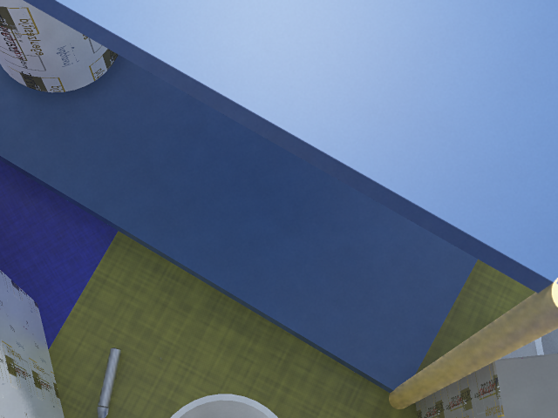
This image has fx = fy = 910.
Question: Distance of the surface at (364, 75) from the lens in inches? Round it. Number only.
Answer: 10

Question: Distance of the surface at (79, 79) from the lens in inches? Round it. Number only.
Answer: 21

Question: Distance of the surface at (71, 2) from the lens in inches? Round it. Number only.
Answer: 10

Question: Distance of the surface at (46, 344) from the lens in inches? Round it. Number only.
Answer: 20

